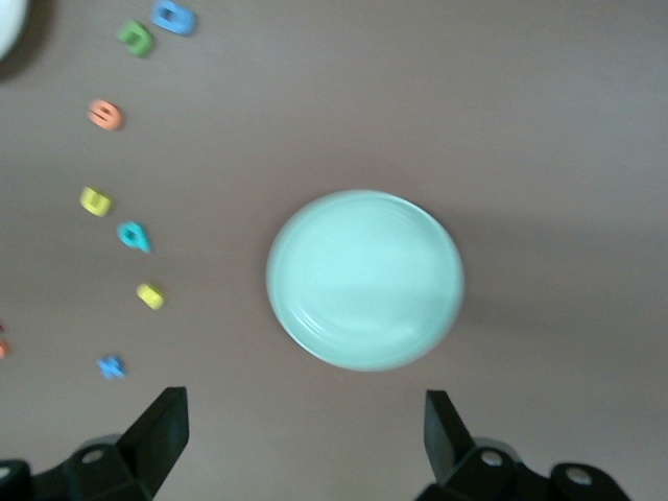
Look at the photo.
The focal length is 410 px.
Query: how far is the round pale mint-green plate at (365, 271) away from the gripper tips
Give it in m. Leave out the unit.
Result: 0.281
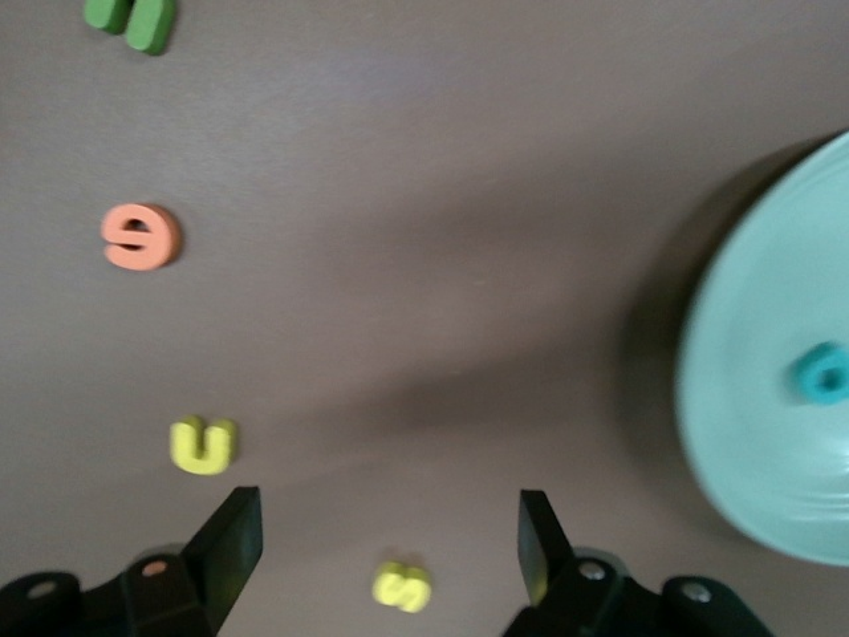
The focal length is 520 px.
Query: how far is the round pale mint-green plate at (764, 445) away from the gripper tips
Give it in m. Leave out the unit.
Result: 0.178
